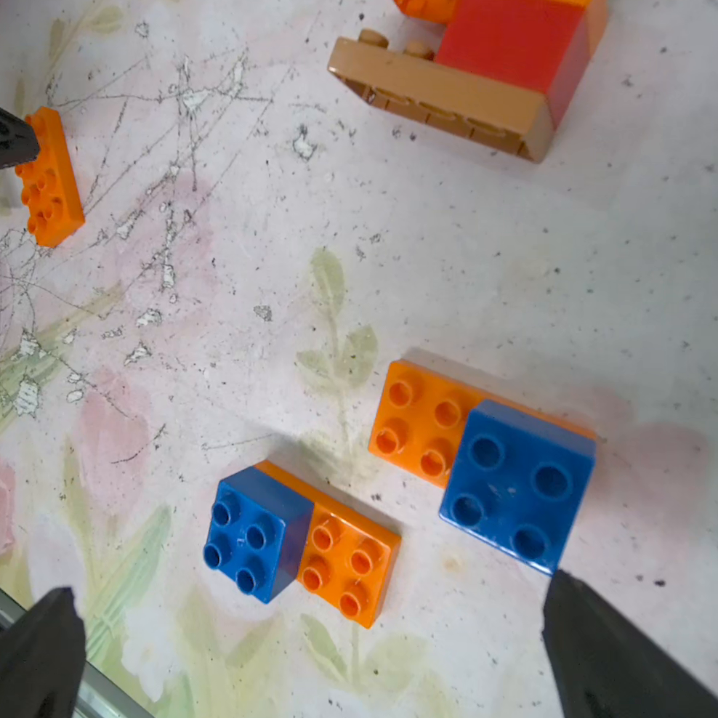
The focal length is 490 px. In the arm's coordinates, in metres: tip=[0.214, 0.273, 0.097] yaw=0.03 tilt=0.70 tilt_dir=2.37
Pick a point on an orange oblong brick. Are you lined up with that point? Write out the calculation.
Orange oblong brick: at (352, 549)
Going straight down, the gripper lands at: (440, 494)
Gap right in the image ≈ -0.030 m
Gap up in the image ≈ -0.021 m
Image right, in the arm's axes = (cos(yaw), sin(yaw)) = (cos(0.03), sin(0.03)) = (1.000, 0.030)
Image up, in the arm's axes = (-sin(yaw), cos(yaw)) = (-0.030, 1.000)
Move = gap right × image right + gap up × image up = -0.030 × (1.000, 0.030) + (-0.021) × (-0.030, 1.000) = (-0.029, -0.022) m
New position = tip + move = (0.214, 0.273) + (-0.029, -0.022) = (0.185, 0.251) m
Length of the move = √((-0.029)² + (-0.022)²) = 0.036 m
Lined up (within 0.02 m)? 0.036 ≥ 0.02, so no
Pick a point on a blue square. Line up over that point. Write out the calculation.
Blue square: at (522, 467)
Going straight down, the gripper lands at: (440, 494)
Gap right in the image ≈ 0.030 m
Gap up in the image ≈ 0.018 m
Image right, in the arm's axes = (cos(yaw), sin(yaw)) = (cos(0.03), sin(0.03)) = (1.000, 0.030)
Image up, in the arm's axes = (-sin(yaw), cos(yaw)) = (-0.030, 1.000)
Move = gap right × image right + gap up × image up = 0.030 × (1.000, 0.030) + 0.018 × (-0.030, 1.000) = (0.029, 0.019) m
New position = tip + move = (0.214, 0.273) + (0.029, 0.019) = (0.243, 0.292) m
Length of the move = √(0.029² + 0.019²) = 0.035 m
Lined up to begin with (within 0.02 m)? 0.035 ≥ 0.02, so no
